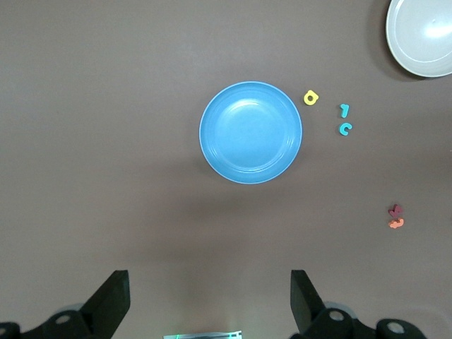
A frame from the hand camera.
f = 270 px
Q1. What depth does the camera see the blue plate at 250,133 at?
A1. 54.3 cm, roughly.

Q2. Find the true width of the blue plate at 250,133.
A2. About 19.8 cm.

